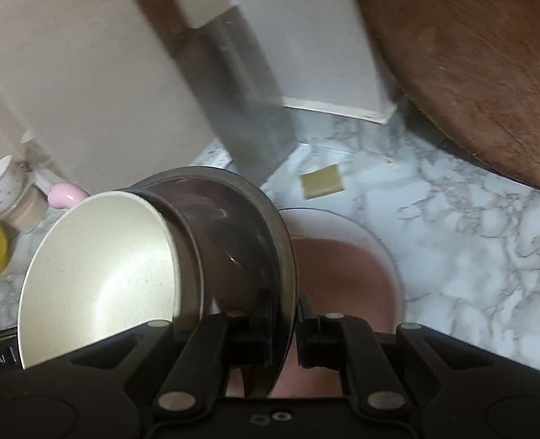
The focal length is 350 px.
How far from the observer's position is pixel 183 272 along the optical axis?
121mm

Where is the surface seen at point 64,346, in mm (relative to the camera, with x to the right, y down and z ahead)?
(-105, 65, 152)

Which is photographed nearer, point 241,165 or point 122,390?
point 122,390

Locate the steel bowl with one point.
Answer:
[252, 235]

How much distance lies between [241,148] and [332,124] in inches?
4.21

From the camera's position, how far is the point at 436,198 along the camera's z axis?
1.090 ft

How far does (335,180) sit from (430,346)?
0.306m

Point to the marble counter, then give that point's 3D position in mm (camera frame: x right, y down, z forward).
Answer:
(505, 254), at (212, 32, 271)

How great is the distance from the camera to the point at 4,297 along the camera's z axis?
19.13 inches

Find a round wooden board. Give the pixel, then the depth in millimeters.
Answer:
[528,34], 182 millimeters

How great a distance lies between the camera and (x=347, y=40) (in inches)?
11.81

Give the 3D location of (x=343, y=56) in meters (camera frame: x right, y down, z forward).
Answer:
(0.071, -0.159, 0.318)

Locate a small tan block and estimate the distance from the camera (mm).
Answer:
[322,180], 382 mm

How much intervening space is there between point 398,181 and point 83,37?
33.2 centimetres

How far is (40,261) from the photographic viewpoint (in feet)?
0.504

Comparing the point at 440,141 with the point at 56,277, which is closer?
the point at 56,277

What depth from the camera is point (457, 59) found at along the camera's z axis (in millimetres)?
240

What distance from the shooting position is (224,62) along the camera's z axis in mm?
330

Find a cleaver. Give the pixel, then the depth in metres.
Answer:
(214, 53), 0.318 metres

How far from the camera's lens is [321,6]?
0.284 meters

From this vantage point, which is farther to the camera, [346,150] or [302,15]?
[346,150]

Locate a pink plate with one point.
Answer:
[347,273]

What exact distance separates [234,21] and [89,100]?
0.162m
